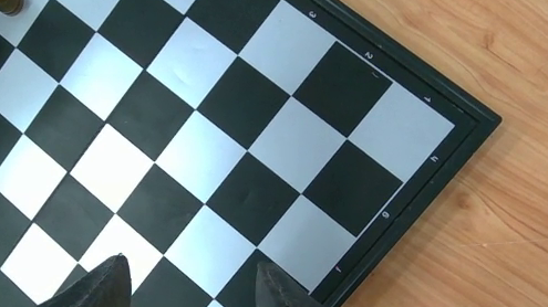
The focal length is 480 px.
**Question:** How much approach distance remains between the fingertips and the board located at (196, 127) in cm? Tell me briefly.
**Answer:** Estimated 11.4 cm.

